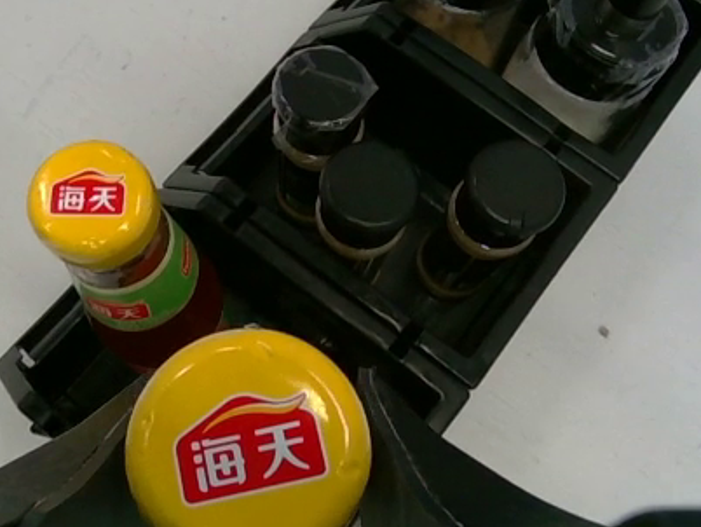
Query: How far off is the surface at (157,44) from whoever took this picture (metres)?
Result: Somewhere near 0.409 metres.
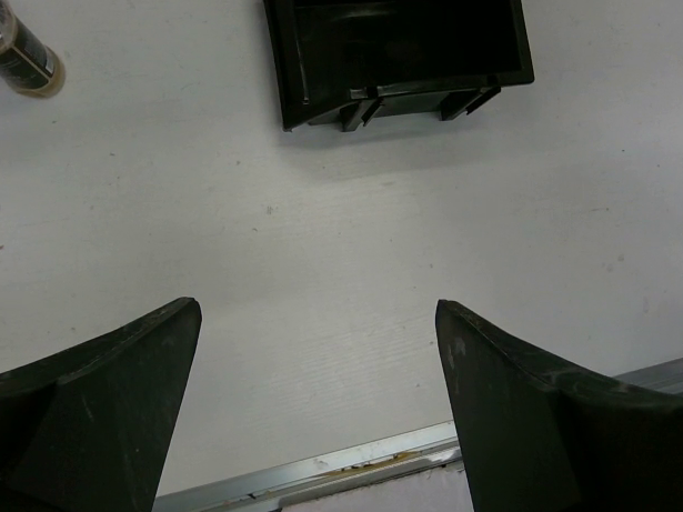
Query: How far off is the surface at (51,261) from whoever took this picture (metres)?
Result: Somewhere near 0.317 metres.
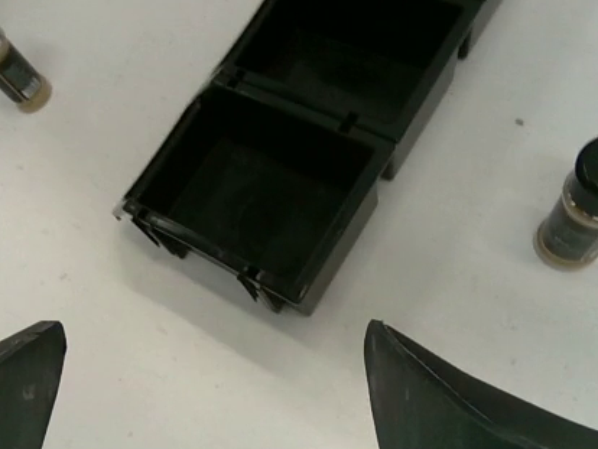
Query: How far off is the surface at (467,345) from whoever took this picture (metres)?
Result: Somewhere near 0.383 metres.
